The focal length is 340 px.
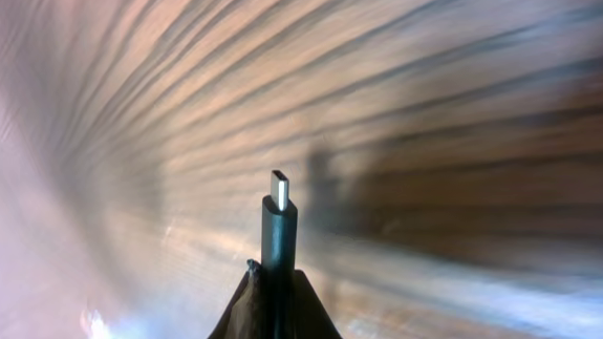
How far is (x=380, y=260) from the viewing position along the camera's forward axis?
0.095 m

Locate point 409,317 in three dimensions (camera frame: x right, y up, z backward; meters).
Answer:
(0.031, -0.042, -0.099)

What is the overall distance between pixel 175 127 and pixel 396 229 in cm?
9.0

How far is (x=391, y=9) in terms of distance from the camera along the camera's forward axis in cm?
6.2

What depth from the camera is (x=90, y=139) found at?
0.199 metres

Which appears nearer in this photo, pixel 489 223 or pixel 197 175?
pixel 489 223

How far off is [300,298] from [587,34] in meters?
0.067

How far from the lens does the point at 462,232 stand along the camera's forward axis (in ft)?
0.248

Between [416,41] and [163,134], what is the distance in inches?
4.31

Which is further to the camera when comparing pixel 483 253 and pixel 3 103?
pixel 3 103

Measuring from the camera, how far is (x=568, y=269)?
0.217 ft

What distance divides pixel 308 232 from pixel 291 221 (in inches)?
1.15

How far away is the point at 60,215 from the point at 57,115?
22.7 cm

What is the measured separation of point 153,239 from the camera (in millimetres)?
210

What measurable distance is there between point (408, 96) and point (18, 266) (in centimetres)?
81.7

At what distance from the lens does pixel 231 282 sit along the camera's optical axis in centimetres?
16.5

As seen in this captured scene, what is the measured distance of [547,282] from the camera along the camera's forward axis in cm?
7.0

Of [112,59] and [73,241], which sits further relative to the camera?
[73,241]

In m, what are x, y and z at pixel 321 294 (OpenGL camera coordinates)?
(0.007, -0.044, -0.122)

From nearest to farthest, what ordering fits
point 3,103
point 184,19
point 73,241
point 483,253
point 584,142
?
point 584,142
point 483,253
point 184,19
point 3,103
point 73,241

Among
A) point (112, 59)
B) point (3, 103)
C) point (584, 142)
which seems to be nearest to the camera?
point (584, 142)

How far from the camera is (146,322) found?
14.00 inches

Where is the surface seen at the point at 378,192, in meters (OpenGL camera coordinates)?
(0.019, -0.006, -0.085)
